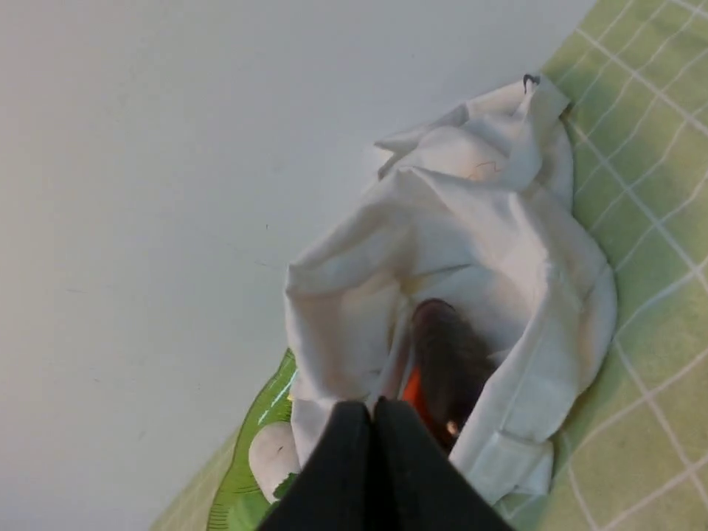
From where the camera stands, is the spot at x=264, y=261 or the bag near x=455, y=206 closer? bag near x=455, y=206
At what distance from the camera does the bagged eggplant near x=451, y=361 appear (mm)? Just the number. 401
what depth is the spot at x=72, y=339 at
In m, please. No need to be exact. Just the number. 0.62
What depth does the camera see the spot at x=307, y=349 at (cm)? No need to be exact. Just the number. 41
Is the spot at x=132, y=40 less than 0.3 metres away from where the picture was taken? No
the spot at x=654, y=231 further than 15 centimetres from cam Yes
